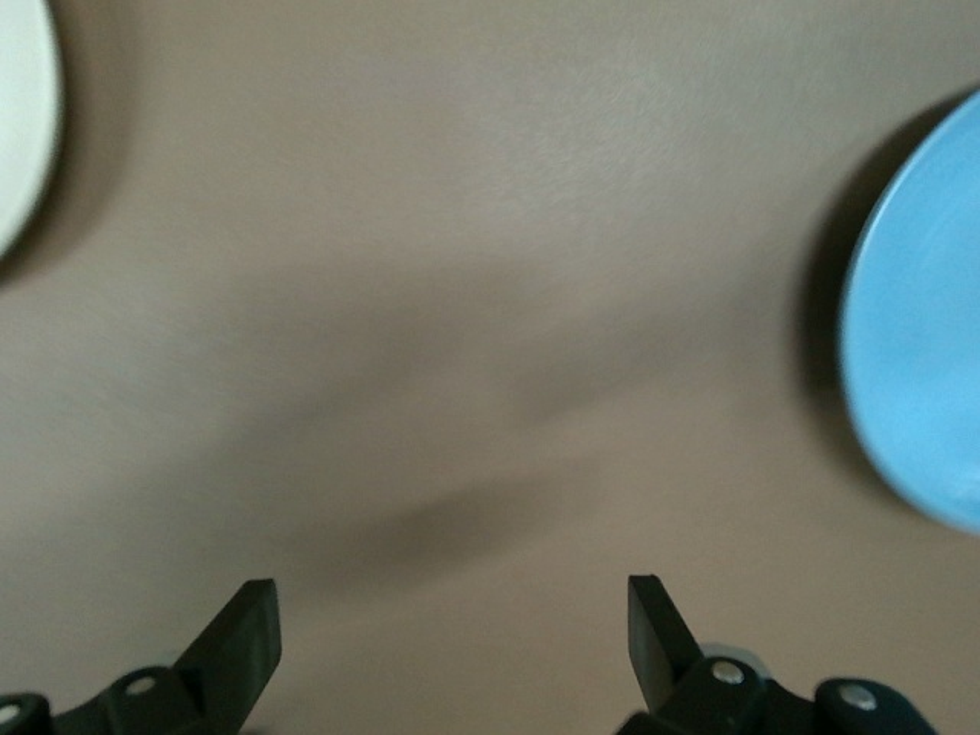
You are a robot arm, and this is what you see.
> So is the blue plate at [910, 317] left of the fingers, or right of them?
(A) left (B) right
(B)
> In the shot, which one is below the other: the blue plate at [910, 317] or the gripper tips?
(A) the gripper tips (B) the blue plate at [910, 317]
(A)
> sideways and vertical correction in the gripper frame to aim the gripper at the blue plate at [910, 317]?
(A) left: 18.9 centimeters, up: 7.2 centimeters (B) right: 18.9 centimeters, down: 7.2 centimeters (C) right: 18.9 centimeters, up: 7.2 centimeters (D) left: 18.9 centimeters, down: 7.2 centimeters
(C)
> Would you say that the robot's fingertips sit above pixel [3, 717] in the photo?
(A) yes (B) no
(A)
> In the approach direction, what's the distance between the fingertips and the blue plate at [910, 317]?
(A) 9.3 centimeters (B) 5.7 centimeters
(A)
